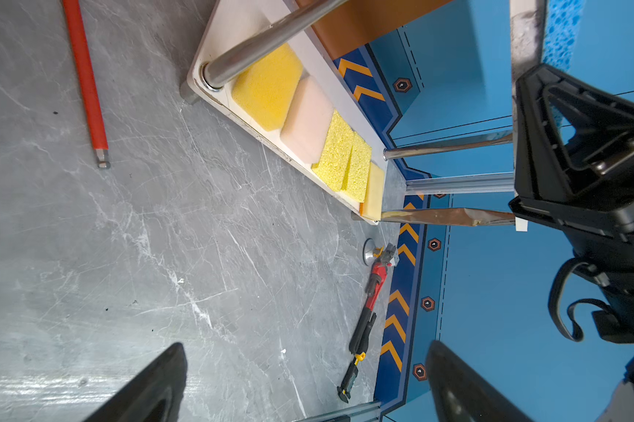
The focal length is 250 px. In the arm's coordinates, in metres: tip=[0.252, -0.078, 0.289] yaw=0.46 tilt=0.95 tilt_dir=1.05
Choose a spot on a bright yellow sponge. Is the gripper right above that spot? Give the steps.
Bright yellow sponge: pixel (266, 86)
Going straight down, the gripper lands at: (114, 266)
Gap right in the image ≈ 0.136 m
Gap up in the image ≈ 0.207 m
Image right, in the arm's axes = (cos(yaw), sin(yaw)) = (cos(0.46), sin(0.46)) = (0.896, 0.444)
Image up, in the arm's axes = (-sin(yaw), cos(yaw)) = (-0.444, 0.896)
Move = gap right × image right + gap up × image up = 0.136 × (0.896, 0.444) + 0.207 × (-0.444, 0.896) = (0.030, 0.246) m
Goal = tip + move = (0.252, -0.078) + (0.030, 0.246) = (0.282, 0.168) m
Distance to move = √(0.030² + 0.246²) = 0.248 m
Lined up (within 0.02 m)? 0.248 ≥ 0.02, so no
